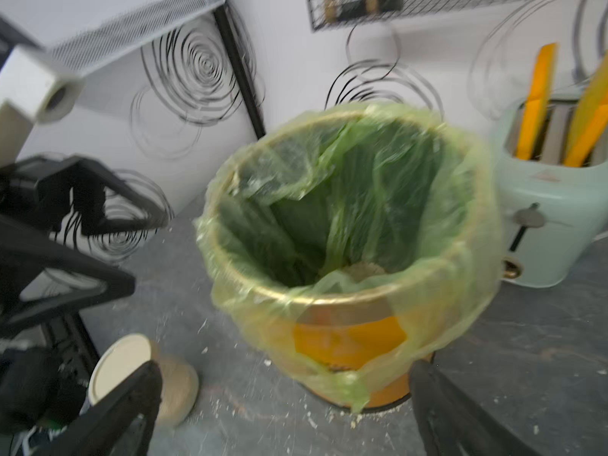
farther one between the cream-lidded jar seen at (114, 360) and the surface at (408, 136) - The cream-lidded jar seen at (114, 360).
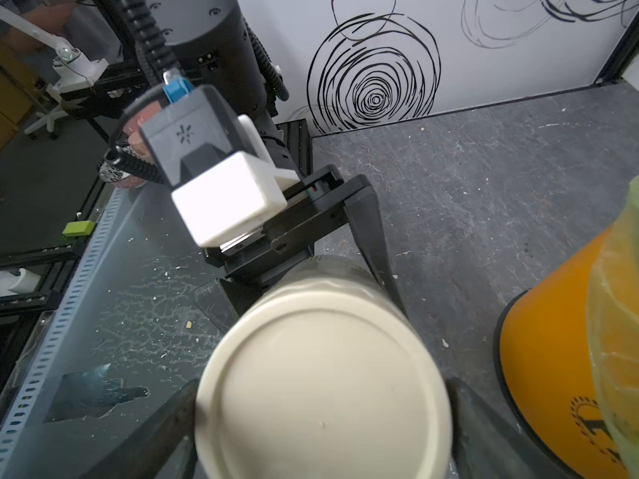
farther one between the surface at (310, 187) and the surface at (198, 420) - The surface at (310, 187).
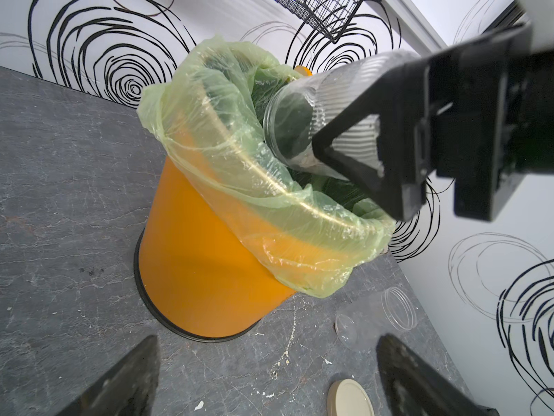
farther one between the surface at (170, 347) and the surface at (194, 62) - The surface at (170, 347).
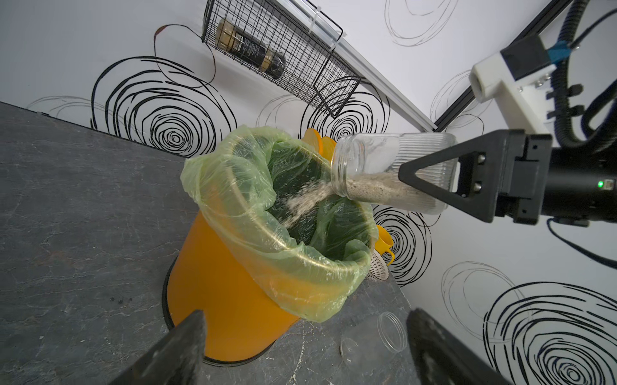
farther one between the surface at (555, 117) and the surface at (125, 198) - The surface at (125, 198).
